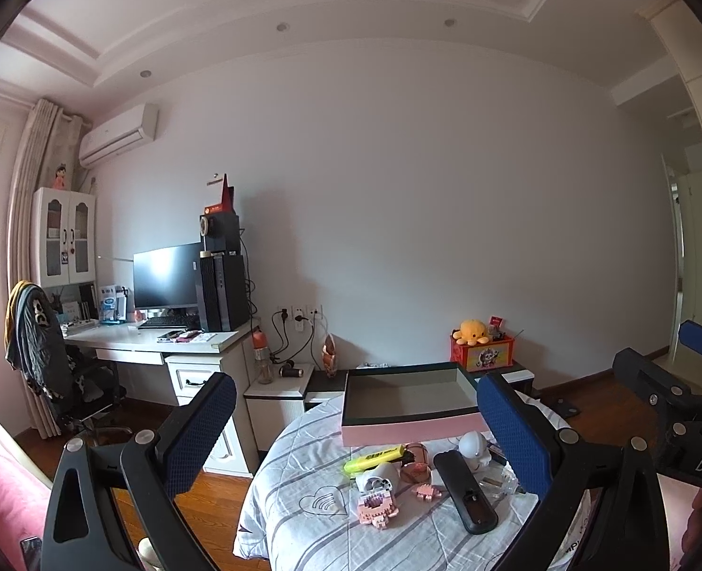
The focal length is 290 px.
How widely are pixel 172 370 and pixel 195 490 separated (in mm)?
633

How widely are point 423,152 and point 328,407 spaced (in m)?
1.51

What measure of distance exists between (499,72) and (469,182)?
1012 mm

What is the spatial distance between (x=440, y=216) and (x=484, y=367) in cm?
88.5

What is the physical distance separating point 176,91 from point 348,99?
1350 mm

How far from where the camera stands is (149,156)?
62.79 inches

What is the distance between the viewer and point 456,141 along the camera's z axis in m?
1.55

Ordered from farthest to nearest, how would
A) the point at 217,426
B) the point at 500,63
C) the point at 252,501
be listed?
the point at 500,63 > the point at 252,501 > the point at 217,426

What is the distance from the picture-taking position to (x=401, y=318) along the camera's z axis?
162.6 centimetres

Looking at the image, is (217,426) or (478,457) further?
(478,457)

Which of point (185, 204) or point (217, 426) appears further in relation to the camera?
point (185, 204)

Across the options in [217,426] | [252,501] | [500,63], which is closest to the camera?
[217,426]

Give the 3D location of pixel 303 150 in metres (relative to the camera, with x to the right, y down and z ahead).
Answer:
(-0.284, -0.796, 1.574)

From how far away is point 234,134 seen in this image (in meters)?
1.57

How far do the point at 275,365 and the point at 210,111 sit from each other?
173.4 cm

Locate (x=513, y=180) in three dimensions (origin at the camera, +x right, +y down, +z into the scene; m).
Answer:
(1.028, -0.673, 1.559)

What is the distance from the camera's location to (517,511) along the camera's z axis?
0.24 metres

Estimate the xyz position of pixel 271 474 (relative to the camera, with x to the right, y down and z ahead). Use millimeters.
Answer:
(-128, 302, 384)

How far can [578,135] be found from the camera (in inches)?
59.47

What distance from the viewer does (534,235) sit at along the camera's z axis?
1.58 m

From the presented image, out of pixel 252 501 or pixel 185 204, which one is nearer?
pixel 252 501

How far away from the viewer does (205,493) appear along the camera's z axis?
1012mm

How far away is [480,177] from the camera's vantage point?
1565 millimetres
